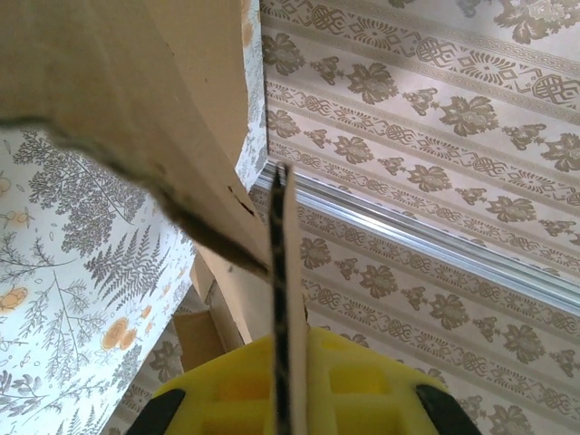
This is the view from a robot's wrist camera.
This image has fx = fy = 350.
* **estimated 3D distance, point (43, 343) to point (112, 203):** 5.4 inches
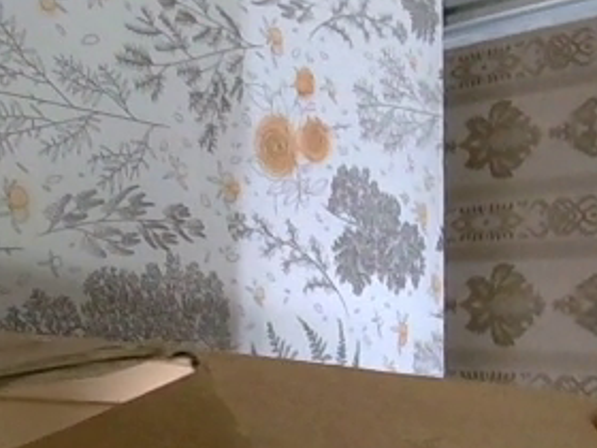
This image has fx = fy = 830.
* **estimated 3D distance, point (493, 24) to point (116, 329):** 18.3 inches
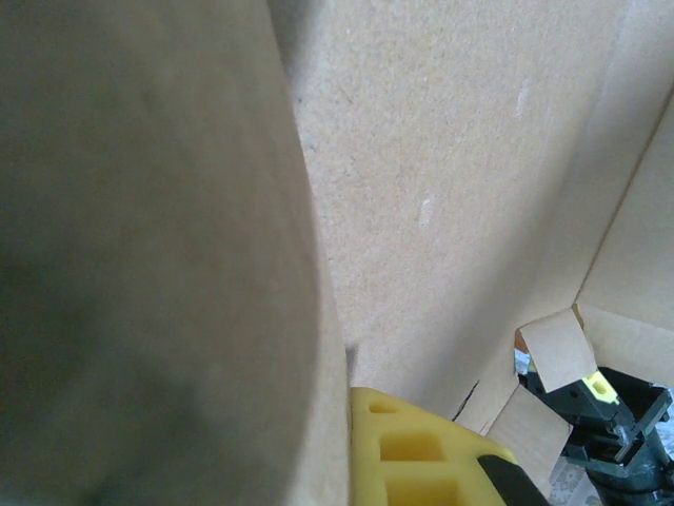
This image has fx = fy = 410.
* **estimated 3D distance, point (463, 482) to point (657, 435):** 12.9 inches
